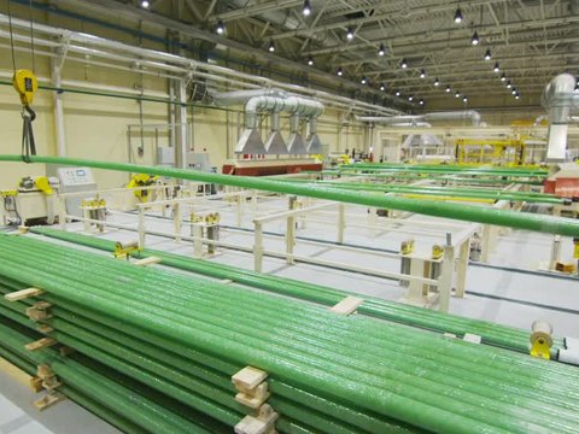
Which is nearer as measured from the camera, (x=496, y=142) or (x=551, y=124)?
(x=551, y=124)

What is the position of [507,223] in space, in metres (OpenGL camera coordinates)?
(0.69, -0.02, -1.32)

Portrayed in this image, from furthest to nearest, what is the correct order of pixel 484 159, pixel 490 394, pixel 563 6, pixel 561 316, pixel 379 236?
pixel 484 159 > pixel 563 6 > pixel 379 236 > pixel 561 316 > pixel 490 394

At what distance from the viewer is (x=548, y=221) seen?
127 cm

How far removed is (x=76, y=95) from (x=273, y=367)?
8.65 metres

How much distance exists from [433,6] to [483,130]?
3.14 meters

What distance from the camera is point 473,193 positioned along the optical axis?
458 cm

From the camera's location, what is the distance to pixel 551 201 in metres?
4.11

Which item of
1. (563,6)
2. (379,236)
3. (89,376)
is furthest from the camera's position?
(563,6)

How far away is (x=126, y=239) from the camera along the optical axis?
571 cm

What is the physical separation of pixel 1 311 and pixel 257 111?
24.7 feet

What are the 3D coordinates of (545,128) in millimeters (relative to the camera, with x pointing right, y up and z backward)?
(7203, 2508, -11779)

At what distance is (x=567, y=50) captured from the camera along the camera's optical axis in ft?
44.5

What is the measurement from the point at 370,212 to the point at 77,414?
463 centimetres

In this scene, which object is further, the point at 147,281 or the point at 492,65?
the point at 492,65

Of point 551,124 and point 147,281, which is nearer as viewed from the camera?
point 147,281

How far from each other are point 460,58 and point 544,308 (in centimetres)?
1355

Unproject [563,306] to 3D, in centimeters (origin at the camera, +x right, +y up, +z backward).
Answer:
(249, -82, -381)

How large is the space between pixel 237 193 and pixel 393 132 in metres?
6.05

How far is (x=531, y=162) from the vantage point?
14932mm

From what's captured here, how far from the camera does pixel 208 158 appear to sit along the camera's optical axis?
10785 mm

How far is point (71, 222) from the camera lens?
271 inches

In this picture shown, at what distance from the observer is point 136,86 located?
30.5ft
